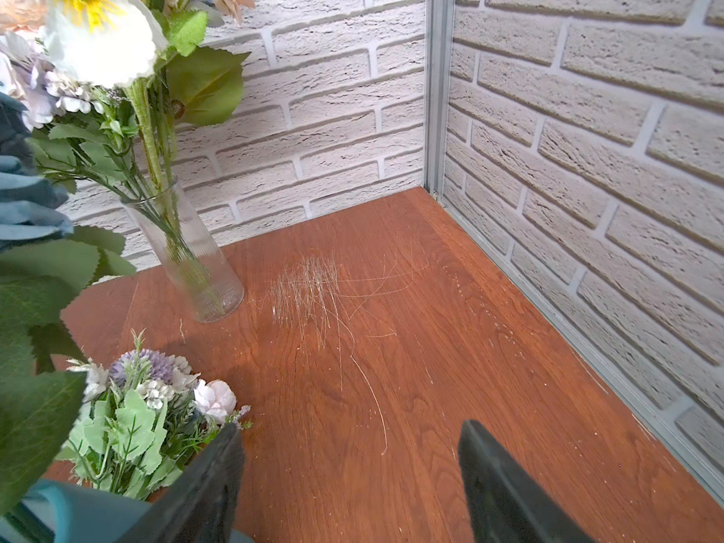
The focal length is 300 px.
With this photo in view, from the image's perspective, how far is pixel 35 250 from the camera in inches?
4.49

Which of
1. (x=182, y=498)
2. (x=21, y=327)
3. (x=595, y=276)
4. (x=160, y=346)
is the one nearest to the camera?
(x=182, y=498)

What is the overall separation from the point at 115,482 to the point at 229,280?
0.829ft

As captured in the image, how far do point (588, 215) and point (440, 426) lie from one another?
0.285m

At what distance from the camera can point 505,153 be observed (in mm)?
468

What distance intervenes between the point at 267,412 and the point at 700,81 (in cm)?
49.1

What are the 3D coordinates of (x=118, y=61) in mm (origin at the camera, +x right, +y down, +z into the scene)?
(-108, -88, 130)

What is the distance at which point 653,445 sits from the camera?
0.306 meters

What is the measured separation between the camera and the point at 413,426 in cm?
33.8

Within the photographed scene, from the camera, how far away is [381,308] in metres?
0.450

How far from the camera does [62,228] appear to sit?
0.400 ft

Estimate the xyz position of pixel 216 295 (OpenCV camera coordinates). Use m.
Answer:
(-0.218, 0.033, 0.450)

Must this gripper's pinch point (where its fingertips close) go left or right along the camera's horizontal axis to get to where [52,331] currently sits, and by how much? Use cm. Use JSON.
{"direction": "left", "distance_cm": 13.3}

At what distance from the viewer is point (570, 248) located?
40.6 centimetres

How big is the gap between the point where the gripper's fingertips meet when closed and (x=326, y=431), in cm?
27.8

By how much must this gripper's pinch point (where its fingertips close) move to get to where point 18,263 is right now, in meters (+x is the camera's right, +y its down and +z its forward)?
(-0.127, -0.052, 0.017)

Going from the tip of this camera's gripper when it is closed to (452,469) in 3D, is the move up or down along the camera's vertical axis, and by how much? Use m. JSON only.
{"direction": "down", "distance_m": 0.133}

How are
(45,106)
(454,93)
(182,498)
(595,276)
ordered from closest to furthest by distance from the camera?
(182,498)
(45,106)
(595,276)
(454,93)

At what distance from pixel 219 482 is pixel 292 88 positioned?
0.558m

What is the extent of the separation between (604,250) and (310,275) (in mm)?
398

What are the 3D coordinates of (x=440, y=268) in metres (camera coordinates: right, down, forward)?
(0.124, -0.006, 0.491)

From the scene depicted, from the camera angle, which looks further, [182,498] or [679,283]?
[679,283]

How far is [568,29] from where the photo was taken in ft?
1.060

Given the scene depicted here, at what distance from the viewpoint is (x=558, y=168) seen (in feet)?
1.272

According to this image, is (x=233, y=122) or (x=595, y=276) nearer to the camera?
(x=595, y=276)

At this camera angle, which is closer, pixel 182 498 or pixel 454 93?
pixel 182 498
